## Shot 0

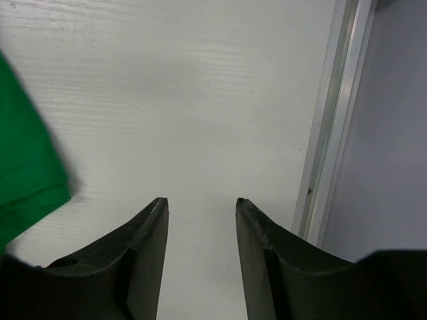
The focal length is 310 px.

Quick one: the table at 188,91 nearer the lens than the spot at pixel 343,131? yep
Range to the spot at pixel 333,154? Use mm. 268 mm
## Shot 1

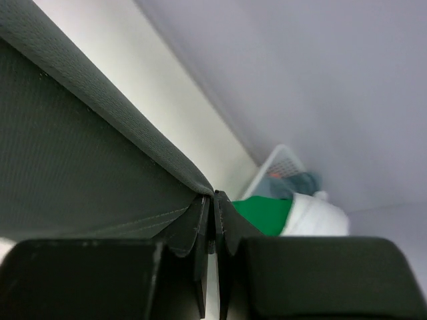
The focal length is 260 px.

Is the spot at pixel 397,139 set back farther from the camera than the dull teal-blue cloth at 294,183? nope
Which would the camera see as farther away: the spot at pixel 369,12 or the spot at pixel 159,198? the spot at pixel 369,12
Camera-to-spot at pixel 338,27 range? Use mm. 473 mm
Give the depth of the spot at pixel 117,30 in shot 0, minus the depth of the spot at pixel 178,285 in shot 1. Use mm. 158 mm
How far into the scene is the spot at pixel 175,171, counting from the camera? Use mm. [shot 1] 133 mm
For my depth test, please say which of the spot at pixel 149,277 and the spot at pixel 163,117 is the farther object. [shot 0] the spot at pixel 163,117
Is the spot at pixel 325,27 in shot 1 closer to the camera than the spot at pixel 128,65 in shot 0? nope
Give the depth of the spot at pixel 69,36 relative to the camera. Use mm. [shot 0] 205 mm
